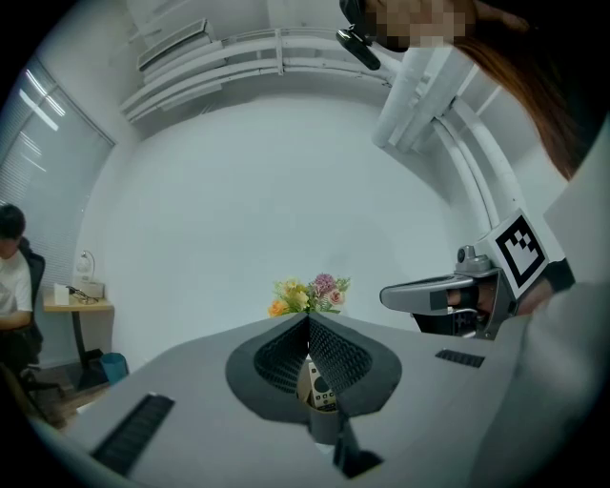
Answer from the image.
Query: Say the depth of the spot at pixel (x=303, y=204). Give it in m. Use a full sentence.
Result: Measured from the camera, the spot at pixel (x=303, y=204) is 0.724m away.
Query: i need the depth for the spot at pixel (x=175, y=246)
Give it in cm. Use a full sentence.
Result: The spot at pixel (x=175, y=246) lies at roughly 67.4cm from the camera.
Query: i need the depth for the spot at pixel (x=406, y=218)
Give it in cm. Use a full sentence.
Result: The spot at pixel (x=406, y=218) appears at a camera distance of 70.9cm.
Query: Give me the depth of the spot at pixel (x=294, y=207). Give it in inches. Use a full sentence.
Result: The camera sees the spot at pixel (x=294, y=207) at a depth of 28.4in.
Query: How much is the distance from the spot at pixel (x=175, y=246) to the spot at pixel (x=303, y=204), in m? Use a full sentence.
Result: The spot at pixel (x=175, y=246) and the spot at pixel (x=303, y=204) are 0.781m apart.
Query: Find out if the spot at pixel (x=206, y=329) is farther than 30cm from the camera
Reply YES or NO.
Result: YES.
